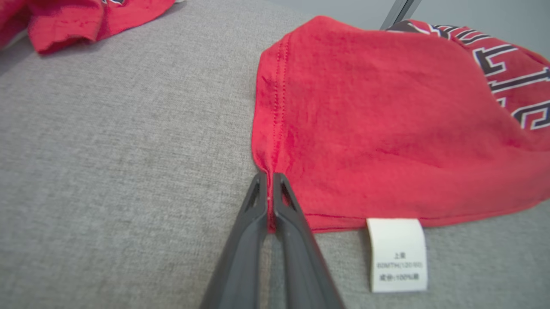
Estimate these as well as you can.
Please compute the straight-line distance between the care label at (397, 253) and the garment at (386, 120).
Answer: Approx. 7.0 cm
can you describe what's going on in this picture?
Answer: a dark two-fingered gripper is positioned at the edge of a red garment lying on a grey surface. the garment has big white letters with dark outlines and a white tag, and there's more red fabric in the top left corner.
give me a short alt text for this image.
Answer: a dark gripper at the edge of a red garment on a grey fabric-like surface.
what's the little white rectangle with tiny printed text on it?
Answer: it's a clothing label sticking out from the edge of the fabric.
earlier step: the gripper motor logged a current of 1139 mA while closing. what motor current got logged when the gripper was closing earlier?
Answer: 1139 mA
